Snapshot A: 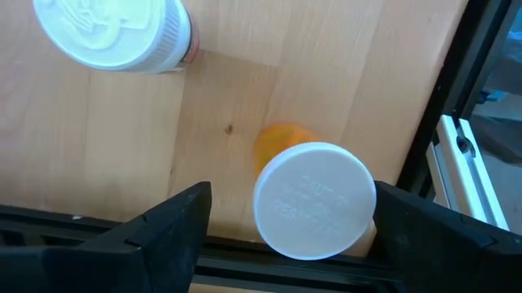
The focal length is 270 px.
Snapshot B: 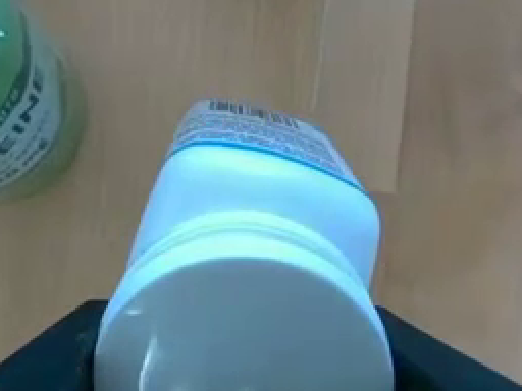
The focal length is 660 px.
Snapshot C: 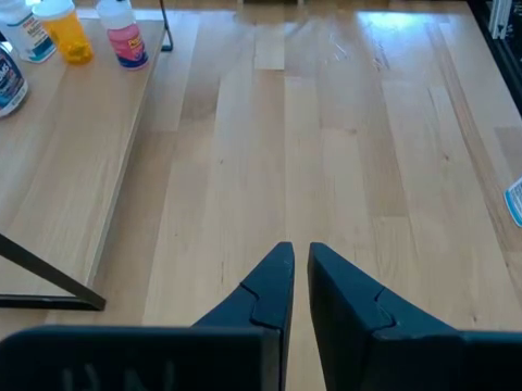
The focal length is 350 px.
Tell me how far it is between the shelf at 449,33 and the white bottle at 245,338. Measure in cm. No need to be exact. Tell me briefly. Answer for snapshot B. It's about 19 cm.
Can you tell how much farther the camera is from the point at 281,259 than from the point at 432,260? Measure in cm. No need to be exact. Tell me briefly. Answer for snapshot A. The gap is 10 cm.
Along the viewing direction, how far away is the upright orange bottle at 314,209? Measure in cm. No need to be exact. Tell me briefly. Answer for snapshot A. Its depth is about 9 cm.
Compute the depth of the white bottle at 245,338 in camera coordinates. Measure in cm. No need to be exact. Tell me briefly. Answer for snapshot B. Roughly 9 cm.
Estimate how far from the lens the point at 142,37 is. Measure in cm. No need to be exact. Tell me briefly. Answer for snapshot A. Around 7 cm.
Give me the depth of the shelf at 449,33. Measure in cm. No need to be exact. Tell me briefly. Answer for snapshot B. Approximately 25 cm.
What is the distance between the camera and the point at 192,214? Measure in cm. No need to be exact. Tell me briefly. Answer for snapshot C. About 42 cm.
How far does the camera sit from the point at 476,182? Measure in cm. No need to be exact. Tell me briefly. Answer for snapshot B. Its depth is about 24 cm.
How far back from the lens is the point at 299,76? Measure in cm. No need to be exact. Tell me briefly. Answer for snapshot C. It's 54 cm away.
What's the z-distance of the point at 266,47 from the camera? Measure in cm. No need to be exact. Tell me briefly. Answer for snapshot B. It's about 20 cm away.
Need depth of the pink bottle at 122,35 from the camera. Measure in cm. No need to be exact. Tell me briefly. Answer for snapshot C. 43 cm or so.
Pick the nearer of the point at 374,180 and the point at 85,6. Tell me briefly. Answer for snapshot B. The point at 85,6, by the look of it.
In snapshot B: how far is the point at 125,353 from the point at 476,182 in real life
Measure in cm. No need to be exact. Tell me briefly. They're about 19 cm apart.
